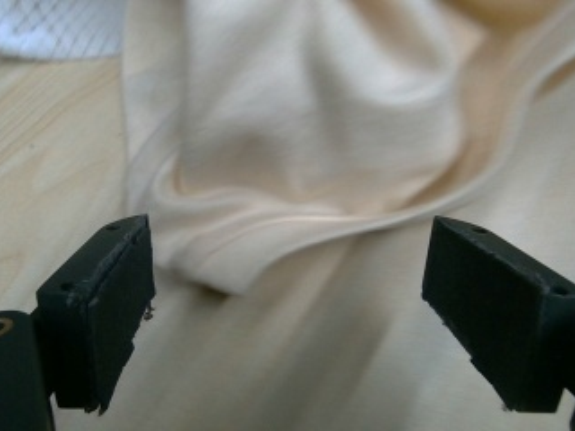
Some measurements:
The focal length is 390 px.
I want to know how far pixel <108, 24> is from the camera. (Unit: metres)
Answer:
0.165m
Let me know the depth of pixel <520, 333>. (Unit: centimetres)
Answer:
7.1cm
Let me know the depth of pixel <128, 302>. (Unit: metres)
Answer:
0.074m
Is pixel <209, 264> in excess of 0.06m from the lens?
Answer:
Yes
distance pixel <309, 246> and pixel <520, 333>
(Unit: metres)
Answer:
0.074m
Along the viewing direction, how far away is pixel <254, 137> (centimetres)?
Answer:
10.6cm
